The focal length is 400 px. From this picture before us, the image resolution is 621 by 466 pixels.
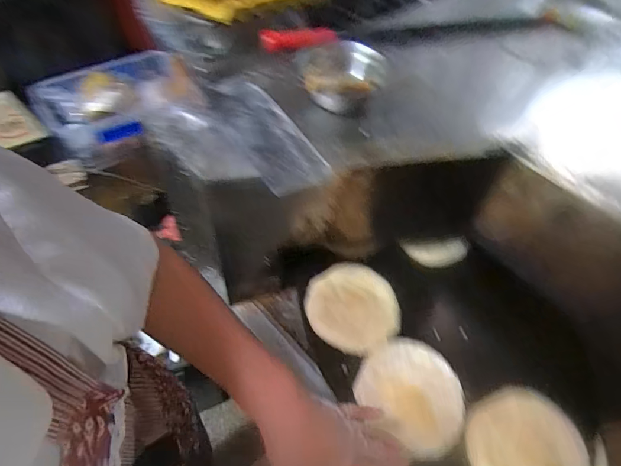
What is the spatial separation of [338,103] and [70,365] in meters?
0.430

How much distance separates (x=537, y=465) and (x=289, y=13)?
94.1cm

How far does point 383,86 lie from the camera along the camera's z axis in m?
0.790

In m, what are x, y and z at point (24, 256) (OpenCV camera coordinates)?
(-0.149, 0.012, 0.209)

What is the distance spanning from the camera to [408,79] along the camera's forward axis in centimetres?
78.7

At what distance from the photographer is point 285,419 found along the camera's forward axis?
14.56 inches

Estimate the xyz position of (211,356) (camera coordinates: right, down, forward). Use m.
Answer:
(-0.093, 0.116, 0.376)

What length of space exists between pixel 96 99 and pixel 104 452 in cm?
78.8

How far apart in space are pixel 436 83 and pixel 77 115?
0.749 meters

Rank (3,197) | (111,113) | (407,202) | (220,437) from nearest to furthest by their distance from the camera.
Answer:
(3,197) < (407,202) < (111,113) < (220,437)

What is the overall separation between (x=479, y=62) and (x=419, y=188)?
335 mm

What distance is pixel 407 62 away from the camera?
0.745m

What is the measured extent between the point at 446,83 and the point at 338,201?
477mm

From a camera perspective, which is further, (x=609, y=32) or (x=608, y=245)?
(x=609, y=32)

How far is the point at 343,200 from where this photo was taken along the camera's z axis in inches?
19.87

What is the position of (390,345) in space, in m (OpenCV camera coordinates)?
(0.118, 0.166, 0.593)

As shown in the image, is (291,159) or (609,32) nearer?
(291,159)

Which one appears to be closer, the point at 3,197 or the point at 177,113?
the point at 3,197

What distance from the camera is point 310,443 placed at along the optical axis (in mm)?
371

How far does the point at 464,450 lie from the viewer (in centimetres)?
51.5

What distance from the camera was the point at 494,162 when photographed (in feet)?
2.009

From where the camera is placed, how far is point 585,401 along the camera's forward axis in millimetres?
526

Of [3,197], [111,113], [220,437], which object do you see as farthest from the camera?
[220,437]
